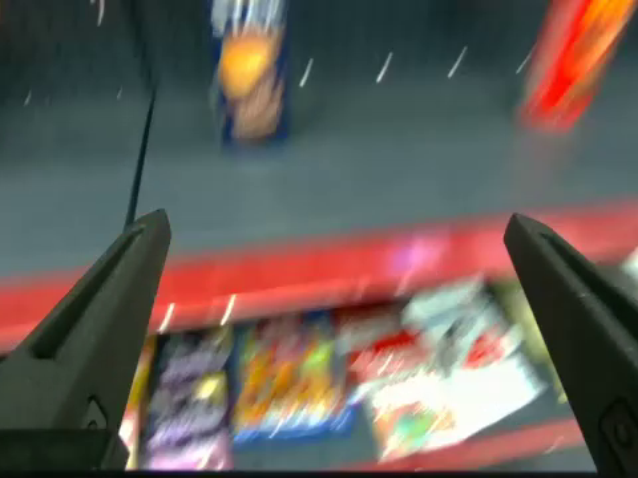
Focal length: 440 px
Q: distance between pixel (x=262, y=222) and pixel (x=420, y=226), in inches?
around 4.4 inches
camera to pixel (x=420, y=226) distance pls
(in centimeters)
around 31.3 centimeters
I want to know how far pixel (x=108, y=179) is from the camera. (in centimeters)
around 35.7 centimeters
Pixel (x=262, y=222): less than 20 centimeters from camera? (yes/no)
no
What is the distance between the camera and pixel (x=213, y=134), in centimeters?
around 42.1 centimeters
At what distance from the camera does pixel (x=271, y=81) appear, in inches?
around 13.7 inches
